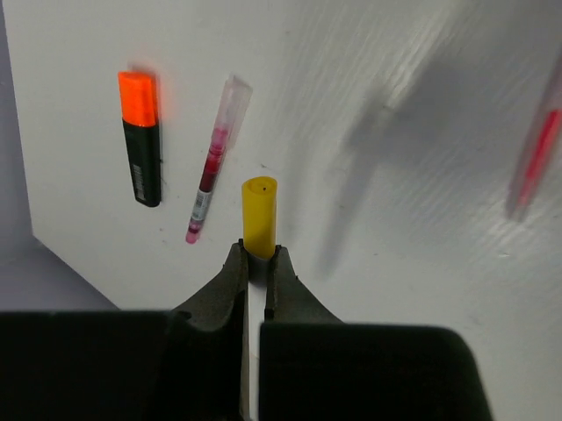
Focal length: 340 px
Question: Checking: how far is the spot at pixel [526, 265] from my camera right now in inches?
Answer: 6.9 in.

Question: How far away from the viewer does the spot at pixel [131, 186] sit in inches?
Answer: 11.8 in.

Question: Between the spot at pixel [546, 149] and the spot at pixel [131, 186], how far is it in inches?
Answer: 11.4 in.

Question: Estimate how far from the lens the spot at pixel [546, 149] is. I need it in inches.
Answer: 5.9 in.

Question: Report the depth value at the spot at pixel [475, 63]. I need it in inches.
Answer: 5.8 in.

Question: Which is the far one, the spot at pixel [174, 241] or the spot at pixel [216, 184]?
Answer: The spot at pixel [174, 241].

